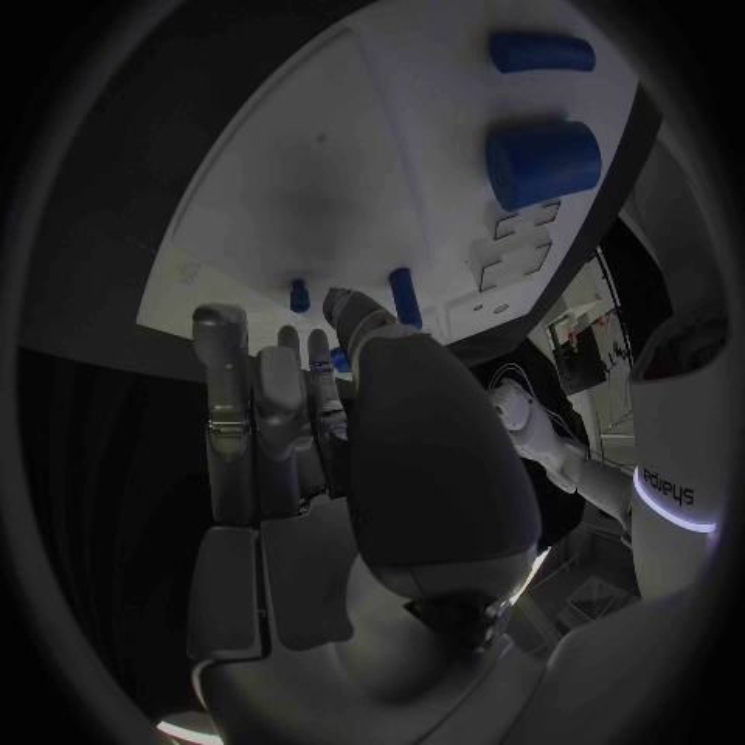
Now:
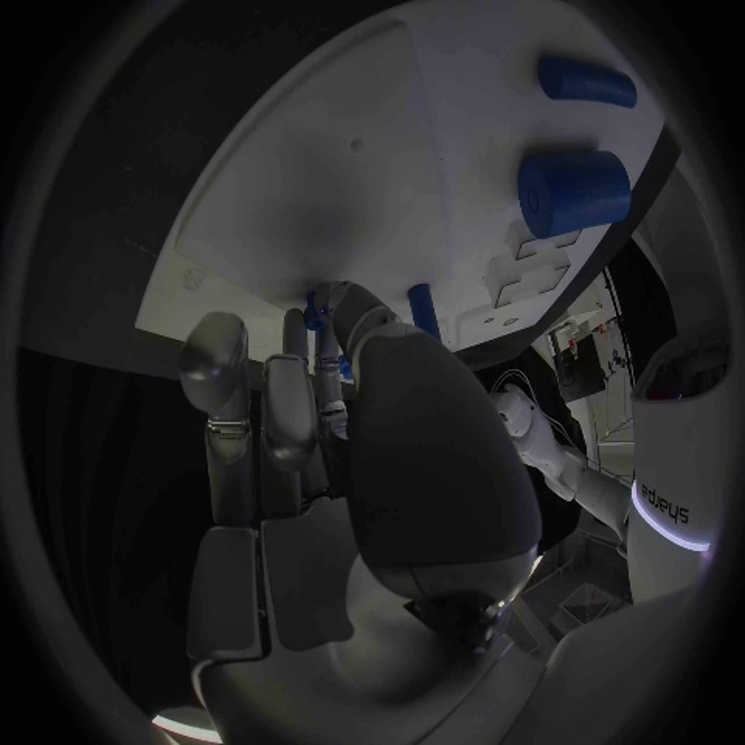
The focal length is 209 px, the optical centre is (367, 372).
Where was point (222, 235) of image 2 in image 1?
[214, 227]
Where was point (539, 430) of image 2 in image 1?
[537, 423]
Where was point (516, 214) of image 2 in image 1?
[489, 195]
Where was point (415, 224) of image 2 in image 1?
[388, 209]
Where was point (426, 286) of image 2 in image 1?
[406, 270]
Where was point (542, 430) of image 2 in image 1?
[541, 423]
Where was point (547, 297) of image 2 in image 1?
[534, 280]
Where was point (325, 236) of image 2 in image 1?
[305, 225]
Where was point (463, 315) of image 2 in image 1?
[451, 303]
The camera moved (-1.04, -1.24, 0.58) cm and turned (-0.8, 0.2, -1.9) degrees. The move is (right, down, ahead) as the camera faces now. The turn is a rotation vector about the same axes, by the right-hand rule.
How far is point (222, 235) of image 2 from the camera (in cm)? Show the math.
Same point in image 1: (214, 227)
Lens distortion: too large to triangulate
Depth by eye ≈ 6.7 cm
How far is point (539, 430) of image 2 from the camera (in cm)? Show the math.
Same point in image 1: (537, 423)
Lens distortion: too large to triangulate
Depth by eye ≈ 39.9 cm
